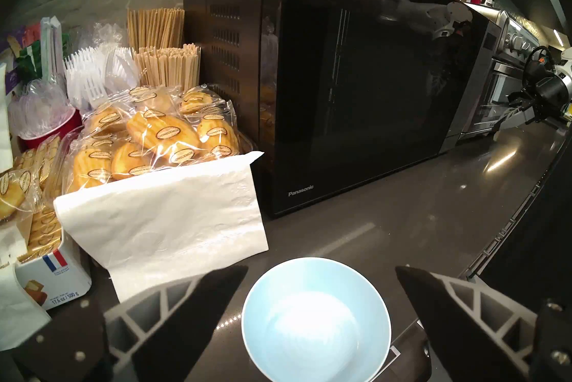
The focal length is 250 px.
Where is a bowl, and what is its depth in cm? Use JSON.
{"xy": [316, 328], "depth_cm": 22.8}
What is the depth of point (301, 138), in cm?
27.8
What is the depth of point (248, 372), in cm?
19.4
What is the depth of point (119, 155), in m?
0.227
